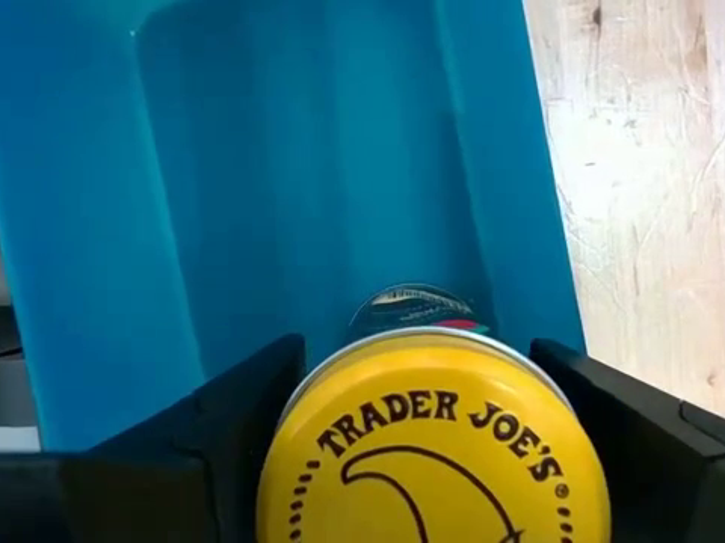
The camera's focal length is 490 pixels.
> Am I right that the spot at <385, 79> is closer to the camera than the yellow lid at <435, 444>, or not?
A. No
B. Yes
A.
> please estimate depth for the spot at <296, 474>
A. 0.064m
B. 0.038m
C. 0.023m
A.
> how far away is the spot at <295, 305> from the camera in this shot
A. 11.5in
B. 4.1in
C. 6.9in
C.
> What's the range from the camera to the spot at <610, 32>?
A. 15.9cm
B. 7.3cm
A.
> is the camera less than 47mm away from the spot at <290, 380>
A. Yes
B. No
B.
